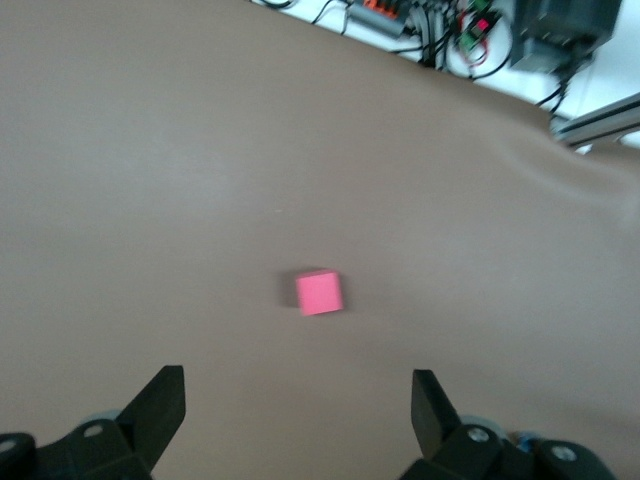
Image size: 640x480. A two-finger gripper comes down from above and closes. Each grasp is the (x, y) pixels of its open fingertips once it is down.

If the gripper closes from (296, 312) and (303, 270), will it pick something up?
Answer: Yes

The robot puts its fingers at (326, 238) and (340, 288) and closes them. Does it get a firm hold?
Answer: No

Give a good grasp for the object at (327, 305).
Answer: [[293, 295], [342, 286]]

